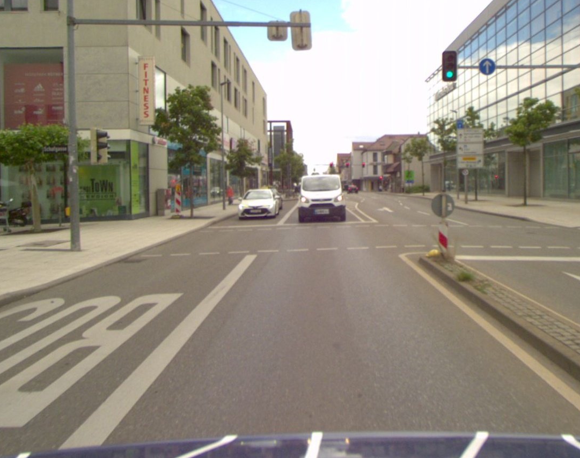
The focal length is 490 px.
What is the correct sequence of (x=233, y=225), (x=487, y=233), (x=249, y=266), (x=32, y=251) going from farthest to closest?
(x=233, y=225), (x=487, y=233), (x=32, y=251), (x=249, y=266)

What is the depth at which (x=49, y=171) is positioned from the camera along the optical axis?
23047 millimetres

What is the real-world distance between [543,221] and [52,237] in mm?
18678

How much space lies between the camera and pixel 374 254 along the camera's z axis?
11225 millimetres

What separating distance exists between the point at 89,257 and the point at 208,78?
2759 centimetres

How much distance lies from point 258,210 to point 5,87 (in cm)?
1282

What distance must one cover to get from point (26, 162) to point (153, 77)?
21.3 feet

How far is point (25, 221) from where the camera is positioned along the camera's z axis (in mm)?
21876

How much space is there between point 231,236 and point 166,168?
39.3 ft

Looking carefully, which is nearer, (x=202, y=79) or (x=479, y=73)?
(x=479, y=73)

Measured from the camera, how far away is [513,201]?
3343cm

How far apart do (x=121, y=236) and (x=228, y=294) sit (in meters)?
9.92

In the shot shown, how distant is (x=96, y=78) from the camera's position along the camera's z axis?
21810mm

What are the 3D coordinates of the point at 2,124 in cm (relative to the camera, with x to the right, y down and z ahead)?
(-1302, -482, 2278)

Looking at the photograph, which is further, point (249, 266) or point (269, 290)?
point (249, 266)

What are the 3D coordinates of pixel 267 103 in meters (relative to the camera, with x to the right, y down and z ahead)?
(-3.49, -20.45, 78.05)

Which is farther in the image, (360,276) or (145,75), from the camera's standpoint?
(145,75)

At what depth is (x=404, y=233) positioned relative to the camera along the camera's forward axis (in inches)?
606

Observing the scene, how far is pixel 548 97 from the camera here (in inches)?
1292

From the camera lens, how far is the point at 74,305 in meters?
7.70

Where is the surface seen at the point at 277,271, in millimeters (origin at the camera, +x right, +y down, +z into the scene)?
(-210, 795, 9646)

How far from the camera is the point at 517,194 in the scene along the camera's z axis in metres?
41.5

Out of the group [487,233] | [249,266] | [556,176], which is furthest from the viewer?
[556,176]
